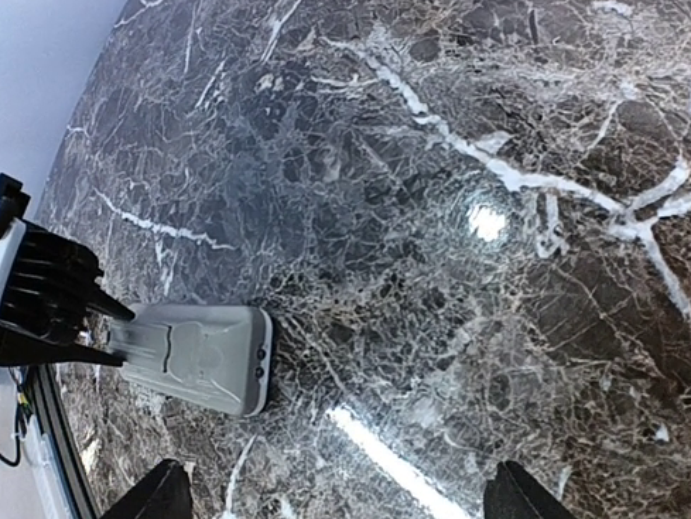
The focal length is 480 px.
[INFO] excess range of pixel x=263, y=153 relative to pixel x=532, y=79: 96 mm
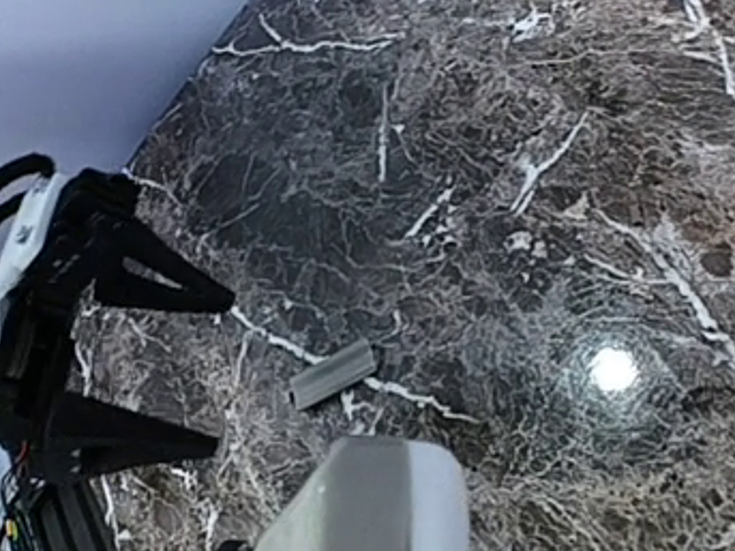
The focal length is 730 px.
[INFO] excess range of pixel x=189, y=393 relative to pixel x=538, y=500: 191 mm
